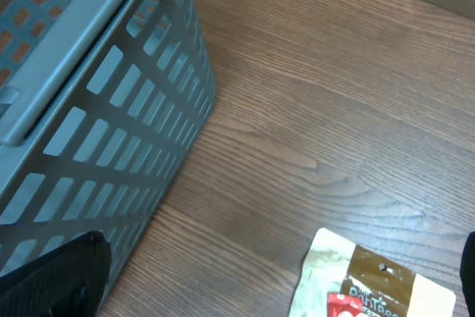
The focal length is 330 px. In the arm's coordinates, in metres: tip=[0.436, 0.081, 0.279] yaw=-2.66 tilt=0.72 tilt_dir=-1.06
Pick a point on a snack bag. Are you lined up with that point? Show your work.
Snack bag: at (345, 270)
Spot straight below the gripper: (286, 232)
Gap right in the image ≈ 0.062 m
Gap up in the image ≈ -0.038 m
Image right, in the arm's axes = (cos(yaw), sin(yaw)) = (cos(-2.66), sin(-2.66)) = (-0.886, -0.463)
Image up, in the arm's axes = (-sin(yaw), cos(yaw)) = (0.463, -0.886)
Move = gap right * image right + gap up * image up = 0.062 * (-0.886, -0.463) + (-0.038) * (0.463, -0.886) = (-0.073, 0.005) m
Target = tip + move = (0.436, 0.081) + (-0.073, 0.005) = (0.363, 0.086) m
Length of the move = sqrt((-0.073)^2 + 0.005^2) = 0.073 m
Lined up (within 0.02 m)? 0.073 >= 0.02, so no
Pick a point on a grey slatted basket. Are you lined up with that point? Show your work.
Grey slatted basket: at (80, 134)
Spot straight below the gripper: (286, 232)
Gap right in the image ≈ -0.108 m
Gap up in the image ≈ 0.053 m
Image right, in the arm's axes = (cos(yaw), sin(yaw)) = (cos(-2.66), sin(-2.66)) = (-0.886, -0.463)
Image up, in the arm's axes = (-sin(yaw), cos(yaw)) = (0.463, -0.886)
Move = gap right * image right + gap up * image up = -0.108 * (-0.886, -0.463) + 0.053 * (0.463, -0.886) = (0.120, 0.003) m
Target = tip + move = (0.436, 0.081) + (0.120, 0.003) = (0.556, 0.084) m
Length of the move = sqrt(0.120^2 + 0.003^2) = 0.120 m
Lined up (within 0.02 m)? 0.120 >= 0.02, so no
